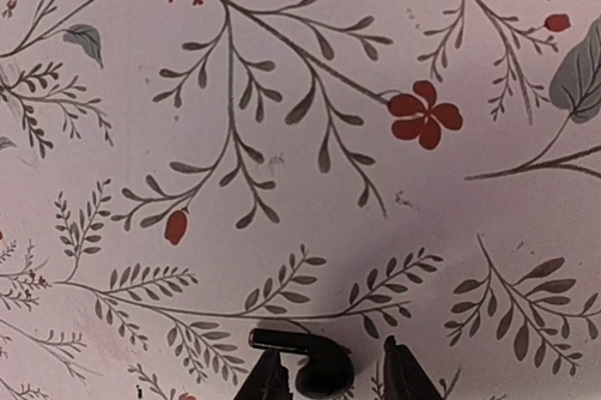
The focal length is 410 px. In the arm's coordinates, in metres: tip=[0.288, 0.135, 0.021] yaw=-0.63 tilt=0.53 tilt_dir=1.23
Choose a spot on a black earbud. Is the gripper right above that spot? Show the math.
Black earbud: at (326, 377)
Spot straight below the gripper: (342, 344)
Gap right in the image ≈ -0.005 m
Gap up in the image ≈ -0.010 m
Image right, in the arm's axes = (cos(yaw), sin(yaw)) = (cos(-0.63), sin(-0.63)) = (0.808, -0.589)
Image up, in the arm's axes = (-sin(yaw), cos(yaw)) = (0.589, 0.808)
Move = gap right * image right + gap up * image up = -0.005 * (0.808, -0.589) + (-0.010) * (0.589, 0.808) = (-0.010, -0.005) m
New position = tip + move = (0.288, 0.135) + (-0.010, -0.005) = (0.278, 0.130) m
Distance to move = sqrt((-0.010)^2 + (-0.005)^2) = 0.011 m
Lined up (within 0.02 m)? 0.011 < 0.02, so yes
